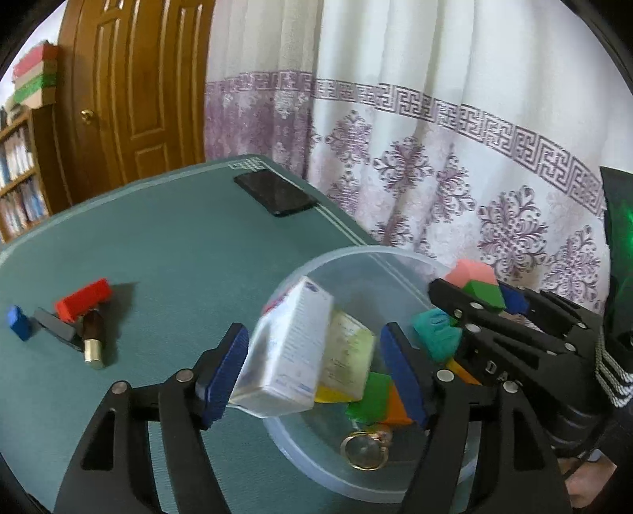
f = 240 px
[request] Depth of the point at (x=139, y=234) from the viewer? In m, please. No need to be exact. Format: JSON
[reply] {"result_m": 0.28}
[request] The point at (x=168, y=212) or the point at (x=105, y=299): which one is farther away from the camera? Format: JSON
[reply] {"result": "point at (x=168, y=212)"}
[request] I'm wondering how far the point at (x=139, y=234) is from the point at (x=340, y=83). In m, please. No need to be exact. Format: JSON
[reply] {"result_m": 0.49}
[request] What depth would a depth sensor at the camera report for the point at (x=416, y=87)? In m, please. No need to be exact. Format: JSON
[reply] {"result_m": 0.29}
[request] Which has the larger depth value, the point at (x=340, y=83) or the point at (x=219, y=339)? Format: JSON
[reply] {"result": "point at (x=340, y=83)"}
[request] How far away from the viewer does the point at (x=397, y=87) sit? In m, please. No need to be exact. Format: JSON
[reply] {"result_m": 0.29}
